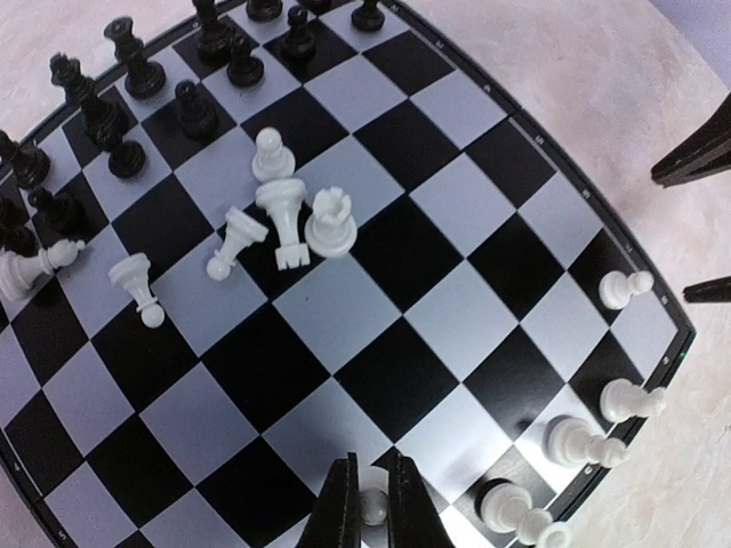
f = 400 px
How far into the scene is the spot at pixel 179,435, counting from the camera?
12.0 cm
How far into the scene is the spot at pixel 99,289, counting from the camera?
12.7 cm
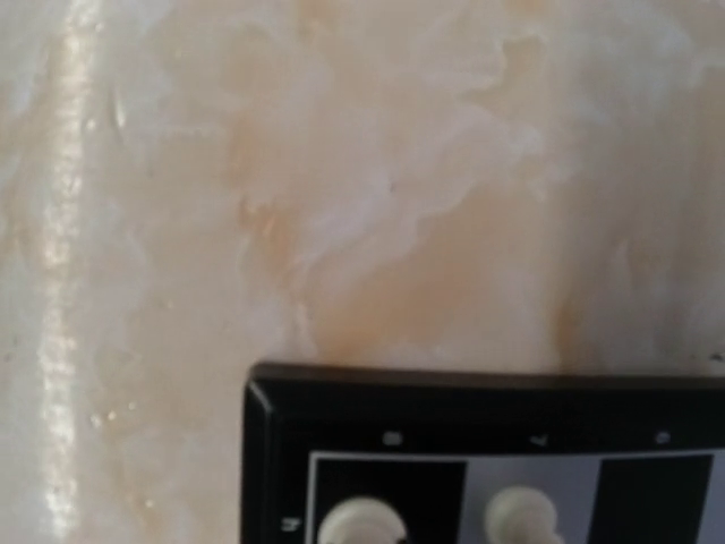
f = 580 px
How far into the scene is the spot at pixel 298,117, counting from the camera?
12.6 cm
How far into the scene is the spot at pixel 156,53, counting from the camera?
12.2 cm
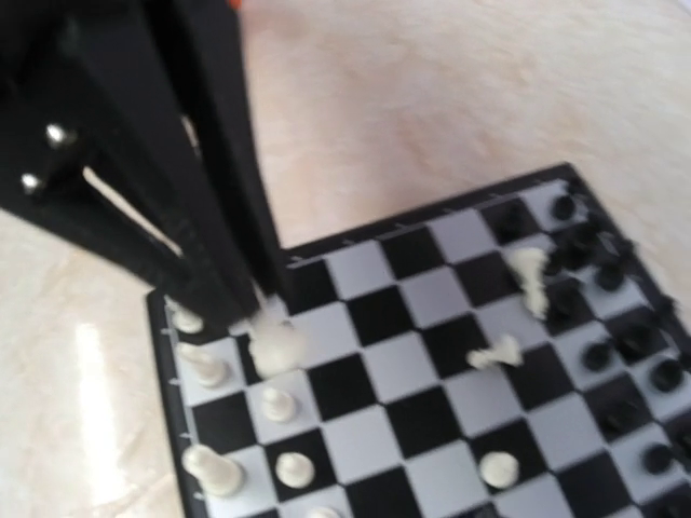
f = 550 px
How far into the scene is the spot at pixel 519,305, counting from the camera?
29.3 cm
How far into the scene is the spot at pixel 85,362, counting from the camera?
31.2 cm
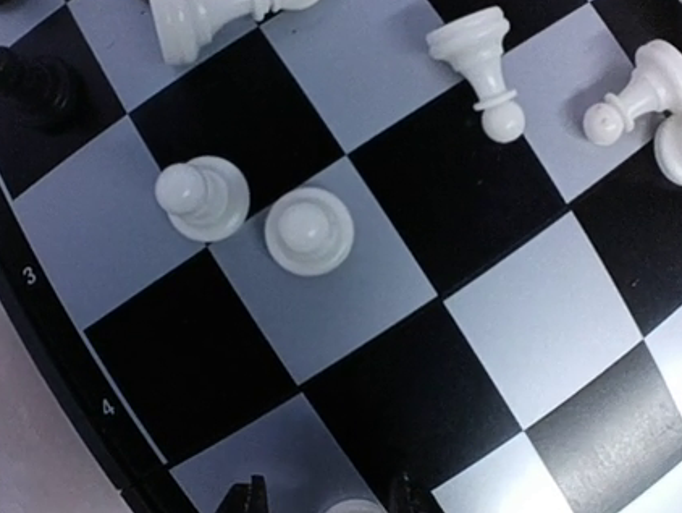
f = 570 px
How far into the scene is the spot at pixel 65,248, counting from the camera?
10.7 cm
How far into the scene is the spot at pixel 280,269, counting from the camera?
10.7 cm
